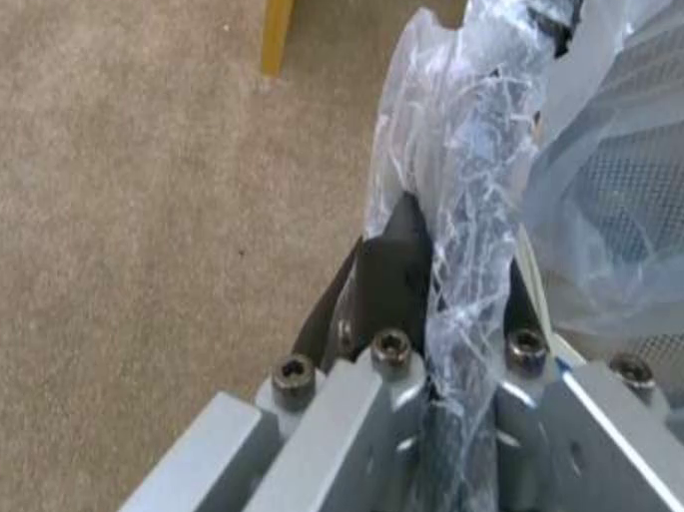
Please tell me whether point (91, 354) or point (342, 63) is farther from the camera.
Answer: point (342, 63)
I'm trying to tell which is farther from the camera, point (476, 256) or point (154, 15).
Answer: point (154, 15)
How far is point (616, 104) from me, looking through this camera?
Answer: 19 cm
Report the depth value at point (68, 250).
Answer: 48 cm
